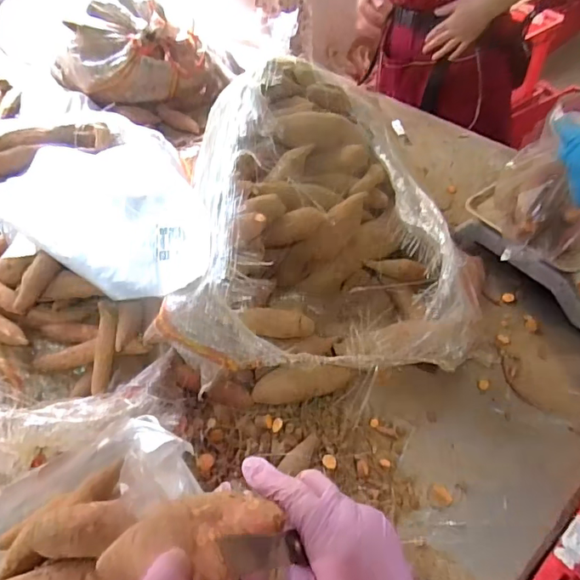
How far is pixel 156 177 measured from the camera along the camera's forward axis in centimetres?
81.7

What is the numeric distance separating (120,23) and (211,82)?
0.831ft

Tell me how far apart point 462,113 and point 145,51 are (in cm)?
78.4

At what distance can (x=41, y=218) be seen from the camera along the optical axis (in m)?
0.783

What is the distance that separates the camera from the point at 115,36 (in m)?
1.149

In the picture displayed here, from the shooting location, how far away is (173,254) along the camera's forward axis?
28.76 inches

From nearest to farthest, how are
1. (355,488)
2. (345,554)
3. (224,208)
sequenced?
(345,554), (355,488), (224,208)

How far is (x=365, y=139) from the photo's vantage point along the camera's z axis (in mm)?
837

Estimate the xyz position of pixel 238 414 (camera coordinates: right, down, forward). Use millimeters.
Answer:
(-72, 175, 692)

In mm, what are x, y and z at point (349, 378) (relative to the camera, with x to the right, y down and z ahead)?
(87, 129, 717)

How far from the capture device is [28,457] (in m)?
0.611

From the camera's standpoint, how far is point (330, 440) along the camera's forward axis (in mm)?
678

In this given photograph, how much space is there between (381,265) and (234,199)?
0.848 feet

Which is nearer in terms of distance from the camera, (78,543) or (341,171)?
(78,543)

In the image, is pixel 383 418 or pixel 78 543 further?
pixel 383 418

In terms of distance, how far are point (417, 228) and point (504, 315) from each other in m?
0.239

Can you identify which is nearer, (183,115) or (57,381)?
(57,381)

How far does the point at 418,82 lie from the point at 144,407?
41.07 inches

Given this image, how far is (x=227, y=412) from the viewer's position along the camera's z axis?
0.695 m

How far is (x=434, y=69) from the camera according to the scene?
120.2cm

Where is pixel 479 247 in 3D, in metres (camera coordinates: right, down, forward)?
(0.340, -0.077, 0.885)

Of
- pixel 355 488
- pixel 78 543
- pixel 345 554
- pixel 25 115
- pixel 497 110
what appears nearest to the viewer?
pixel 345 554

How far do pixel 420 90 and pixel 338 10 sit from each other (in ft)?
4.889
